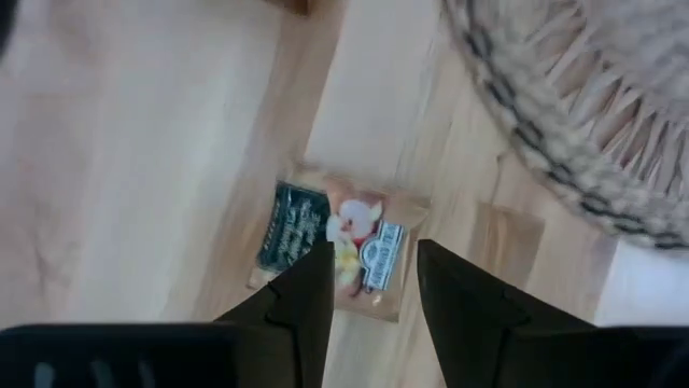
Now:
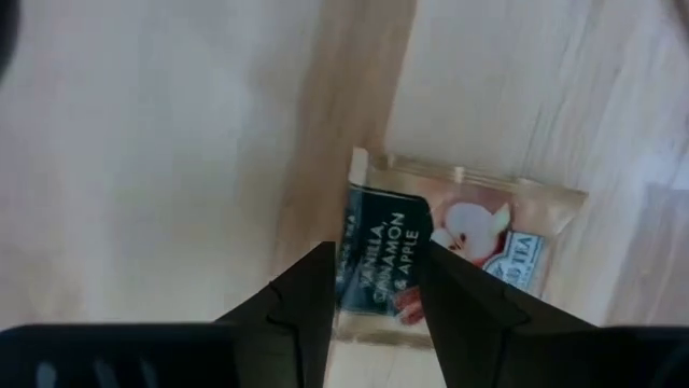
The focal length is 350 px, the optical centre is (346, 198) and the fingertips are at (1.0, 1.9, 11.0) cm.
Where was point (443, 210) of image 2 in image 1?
[337, 203]
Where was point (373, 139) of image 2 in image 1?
[296, 152]
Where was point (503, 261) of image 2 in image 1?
[376, 241]
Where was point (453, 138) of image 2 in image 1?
[348, 157]
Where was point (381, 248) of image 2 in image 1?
[294, 225]
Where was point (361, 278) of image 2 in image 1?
[280, 246]
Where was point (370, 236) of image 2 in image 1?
[288, 217]
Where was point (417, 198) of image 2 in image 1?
[321, 194]
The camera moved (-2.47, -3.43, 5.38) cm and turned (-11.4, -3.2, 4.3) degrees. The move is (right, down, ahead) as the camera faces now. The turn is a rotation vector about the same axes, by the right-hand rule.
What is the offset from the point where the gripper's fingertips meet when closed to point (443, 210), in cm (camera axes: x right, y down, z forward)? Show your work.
Match in image 1: (337, 203)
Lens distortion: small
With the camera's turn undone = (337, 203) rotated by (11.4, 3.2, -4.3) degrees = (354, 133)
Shift in x = 354 - 443 = -89 px
Pixels from centre = 354 - 346 = 8 px
Depth = (focal length · move right - pixels from centre · move ahead) / shift = (350 · (-2.47) - 8 · 5.38) / (-89) = (-864.5 - 43.04) / (-89) = -907.54 / (-89) = 10.2 cm
Right of the camera = (x - centre x) · depth / focal length = (443 - 346) · 10.2 / 350 = 2.8 cm
Down from the camera = (y - centre y) · depth / focal length = (210 - 198) · 10.2 / 350 = 0.3 cm
Offset = (right, down, depth) - fingertips = (2.8, 0.3, 10.2) - (1.0, 1.9, 11.0) = (1.8, -1.6, -0.8) cm
Is that point where the fingertips would close? maybe
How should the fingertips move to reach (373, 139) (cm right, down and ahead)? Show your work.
Match in image 1: (296, 152)
Lens distortion: small
With the camera's turn undone = (296, 152) rotated by (11.4, 3.2, -4.3) degrees = (308, 82)
Shift in x = 308 - 373 = -65 px
Pixels from centre = 308 - 346 = -38 px
Depth = (focal length · move right - pixels from centre · move ahead) / shift = (350 · (-2.47) - (-38) · 5.38) / (-65) = (-864.5 - (-204.44)) / (-65) = -660.06 / (-65) = 10.2 cm
Right of the camera = (x - centre x) · depth / focal length = (373 - 346) · 10.2 / 350 = 0.8 cm
Down from the camera = (y - centre y) · depth / focal length = (139 - 198) · 10.2 / 350 = -1.7 cm
Offset = (right, down, depth) - fingertips = (0.8, -1.7, 10.2) - (1.0, 1.9, 11.0) = (-0.2, -3.6, -0.8) cm
Is that point where the fingertips would close? no
